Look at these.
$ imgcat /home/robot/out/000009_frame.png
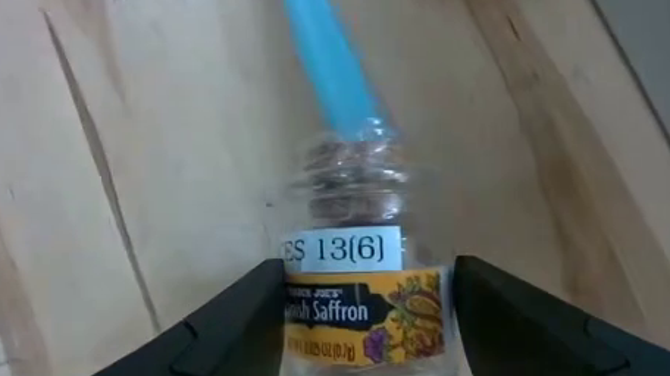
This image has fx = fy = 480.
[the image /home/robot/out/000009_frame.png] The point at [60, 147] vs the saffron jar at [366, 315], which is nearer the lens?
the saffron jar at [366, 315]
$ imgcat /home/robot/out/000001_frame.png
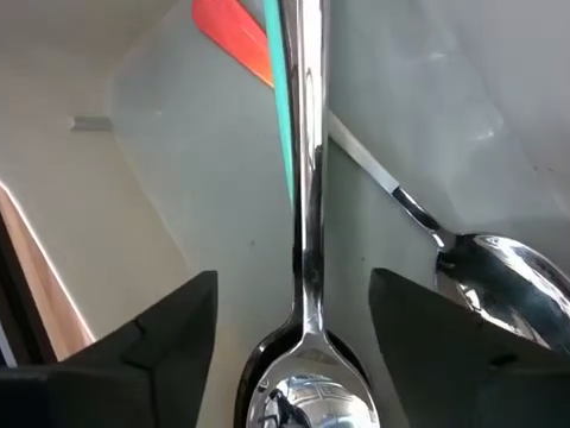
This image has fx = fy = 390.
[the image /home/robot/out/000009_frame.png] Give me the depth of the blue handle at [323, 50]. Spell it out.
fourteen centimetres
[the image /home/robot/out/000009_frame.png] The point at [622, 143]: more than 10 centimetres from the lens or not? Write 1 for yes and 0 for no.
1
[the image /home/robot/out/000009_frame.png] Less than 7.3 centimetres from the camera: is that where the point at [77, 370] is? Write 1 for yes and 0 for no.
0
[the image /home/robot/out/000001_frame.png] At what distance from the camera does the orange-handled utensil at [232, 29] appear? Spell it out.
thirteen centimetres
